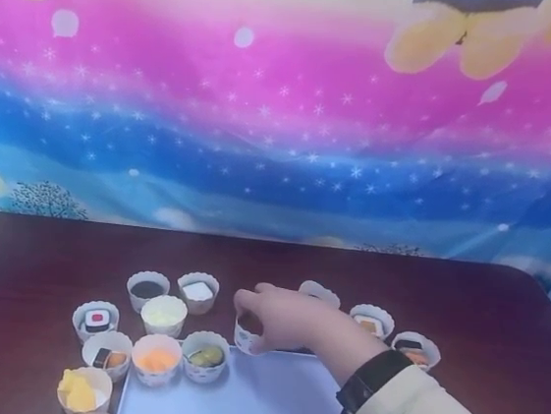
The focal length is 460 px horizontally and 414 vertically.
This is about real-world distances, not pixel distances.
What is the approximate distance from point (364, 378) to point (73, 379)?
1.054ft

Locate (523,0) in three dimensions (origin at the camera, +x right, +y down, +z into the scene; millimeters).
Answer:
(277, -260, 591)

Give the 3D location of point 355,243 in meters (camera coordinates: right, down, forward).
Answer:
(0.139, 0.073, 0.859)

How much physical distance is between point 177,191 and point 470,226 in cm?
49.8

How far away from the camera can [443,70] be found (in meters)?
0.65

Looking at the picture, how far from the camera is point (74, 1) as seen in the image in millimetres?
588

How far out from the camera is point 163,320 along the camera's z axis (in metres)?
0.60

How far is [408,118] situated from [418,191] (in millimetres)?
149

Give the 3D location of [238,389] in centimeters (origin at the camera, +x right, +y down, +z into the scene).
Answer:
(-4.6, 25.6, 57.8)

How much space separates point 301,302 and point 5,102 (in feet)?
1.82

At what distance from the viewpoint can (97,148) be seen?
27.69 inches

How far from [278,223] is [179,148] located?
22.5 cm

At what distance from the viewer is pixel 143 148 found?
720mm

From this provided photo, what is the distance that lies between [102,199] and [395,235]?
1.693 feet

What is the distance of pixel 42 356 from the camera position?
56.0 centimetres

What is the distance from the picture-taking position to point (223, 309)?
2.322 feet

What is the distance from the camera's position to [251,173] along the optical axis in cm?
71.2

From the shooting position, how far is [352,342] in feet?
1.47
